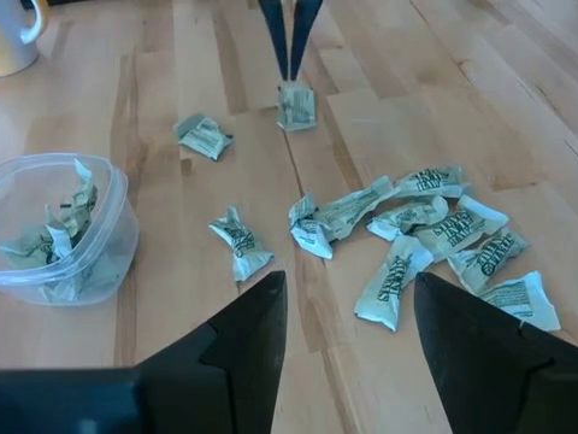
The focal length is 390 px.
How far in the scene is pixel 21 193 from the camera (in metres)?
0.313

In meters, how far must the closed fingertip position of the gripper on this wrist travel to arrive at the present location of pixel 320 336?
0.121

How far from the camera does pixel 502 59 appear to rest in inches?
14.14

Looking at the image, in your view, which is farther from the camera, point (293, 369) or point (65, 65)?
point (65, 65)

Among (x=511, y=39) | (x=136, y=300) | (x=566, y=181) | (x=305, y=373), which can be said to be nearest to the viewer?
(x=305, y=373)

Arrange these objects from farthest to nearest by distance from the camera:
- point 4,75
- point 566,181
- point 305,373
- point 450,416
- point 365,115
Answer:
point 4,75
point 365,115
point 566,181
point 305,373
point 450,416

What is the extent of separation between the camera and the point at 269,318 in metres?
0.080

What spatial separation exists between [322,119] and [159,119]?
0.468ft

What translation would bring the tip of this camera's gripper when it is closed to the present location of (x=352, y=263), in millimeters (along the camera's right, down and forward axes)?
(22, 9, 137)

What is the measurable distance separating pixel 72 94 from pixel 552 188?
0.423 meters

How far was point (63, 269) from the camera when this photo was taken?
0.202m

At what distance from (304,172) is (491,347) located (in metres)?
0.239

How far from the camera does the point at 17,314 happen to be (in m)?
0.249

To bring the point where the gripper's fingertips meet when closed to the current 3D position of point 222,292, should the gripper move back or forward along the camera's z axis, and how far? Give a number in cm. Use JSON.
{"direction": "forward", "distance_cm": 13.5}

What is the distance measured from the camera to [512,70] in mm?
348

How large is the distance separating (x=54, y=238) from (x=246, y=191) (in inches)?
4.86

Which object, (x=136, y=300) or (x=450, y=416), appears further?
(x=136, y=300)

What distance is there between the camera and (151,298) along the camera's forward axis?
0.246 metres

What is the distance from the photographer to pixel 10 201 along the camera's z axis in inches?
12.13

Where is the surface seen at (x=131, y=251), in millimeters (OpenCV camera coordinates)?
(-103, 23, 264)

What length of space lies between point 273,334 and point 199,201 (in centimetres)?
21.5

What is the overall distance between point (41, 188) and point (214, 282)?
17.2cm

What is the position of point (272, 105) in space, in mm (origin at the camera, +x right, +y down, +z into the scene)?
(-14, -98, 348)

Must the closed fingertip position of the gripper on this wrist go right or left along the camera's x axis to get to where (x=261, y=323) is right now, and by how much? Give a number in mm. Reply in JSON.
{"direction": "left", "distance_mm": 23}

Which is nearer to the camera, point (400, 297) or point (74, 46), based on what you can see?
point (400, 297)

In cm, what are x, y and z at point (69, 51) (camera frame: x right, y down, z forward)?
(-23.5, -17.8, 43.5)

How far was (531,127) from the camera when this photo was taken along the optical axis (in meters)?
0.302
